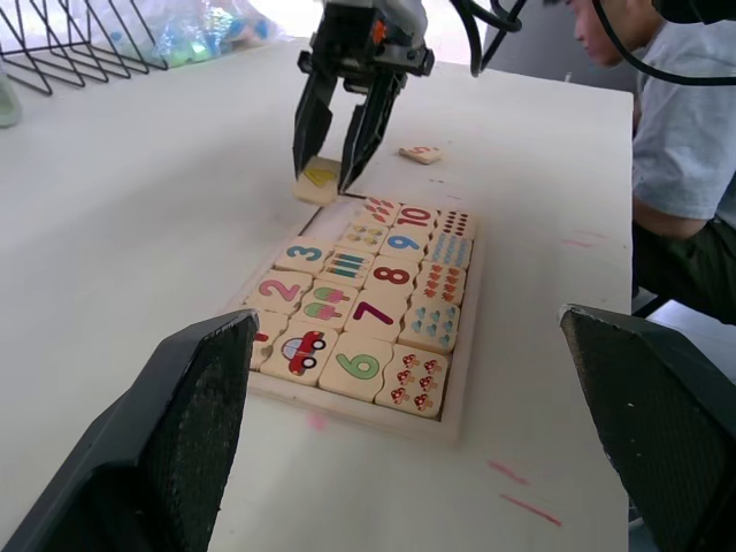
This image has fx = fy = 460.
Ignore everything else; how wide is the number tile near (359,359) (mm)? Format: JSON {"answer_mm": 25}
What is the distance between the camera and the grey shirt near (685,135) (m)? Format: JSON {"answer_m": 0.678}
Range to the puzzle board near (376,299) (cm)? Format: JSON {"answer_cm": 25.0}
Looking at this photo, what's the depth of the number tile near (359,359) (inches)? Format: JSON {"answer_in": 8.4}
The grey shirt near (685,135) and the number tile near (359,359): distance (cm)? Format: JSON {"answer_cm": 71.9}
